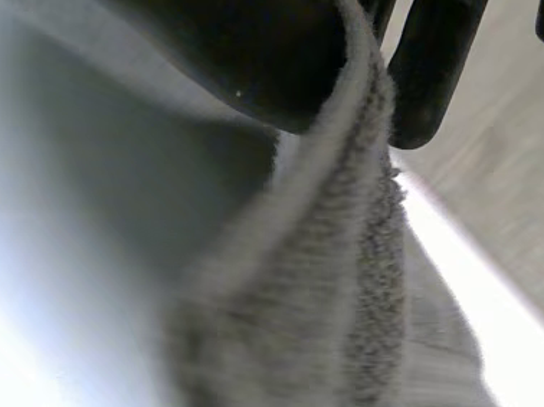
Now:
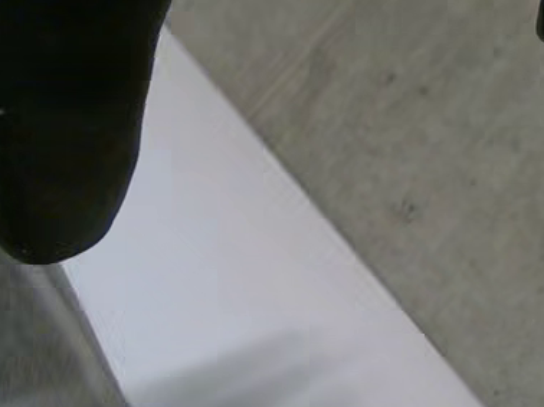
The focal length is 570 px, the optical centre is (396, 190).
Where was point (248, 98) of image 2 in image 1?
[428, 172]
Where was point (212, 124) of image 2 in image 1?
[405, 199]
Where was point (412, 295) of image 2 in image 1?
out of view
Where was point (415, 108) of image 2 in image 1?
out of view
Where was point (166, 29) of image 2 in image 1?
hidden
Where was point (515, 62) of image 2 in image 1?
out of view
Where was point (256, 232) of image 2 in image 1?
[457, 296]
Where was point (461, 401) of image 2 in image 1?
out of view
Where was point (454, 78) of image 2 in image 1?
out of view
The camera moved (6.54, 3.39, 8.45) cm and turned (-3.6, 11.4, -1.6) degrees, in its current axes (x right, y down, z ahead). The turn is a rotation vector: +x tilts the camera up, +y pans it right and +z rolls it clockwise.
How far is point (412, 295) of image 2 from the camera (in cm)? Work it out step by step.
Match in image 1: out of view, so can't triangulate
Estimated depth ~ 56.8 cm
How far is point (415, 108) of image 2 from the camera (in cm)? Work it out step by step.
Match in image 1: out of view, so can't triangulate
Estimated depth ~ 57.0 cm
